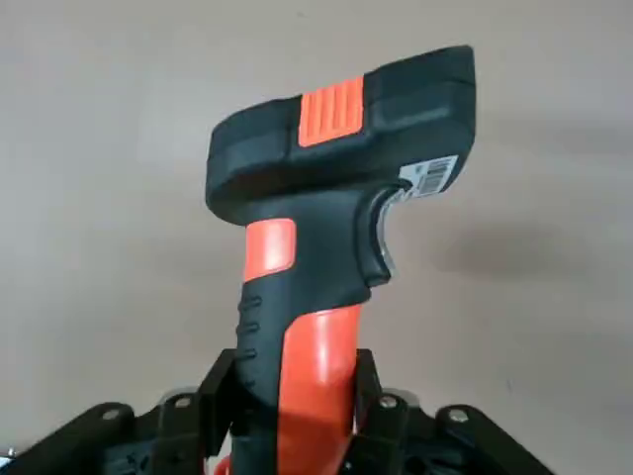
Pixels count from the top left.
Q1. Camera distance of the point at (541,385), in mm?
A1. 369 mm.

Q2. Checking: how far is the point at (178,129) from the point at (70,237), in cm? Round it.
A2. 21 cm.

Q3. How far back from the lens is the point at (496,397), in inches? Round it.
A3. 15 in.

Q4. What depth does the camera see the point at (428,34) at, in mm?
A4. 382 mm.

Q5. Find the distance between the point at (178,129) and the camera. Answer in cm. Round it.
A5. 46 cm.

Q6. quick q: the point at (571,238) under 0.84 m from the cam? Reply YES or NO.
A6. YES.

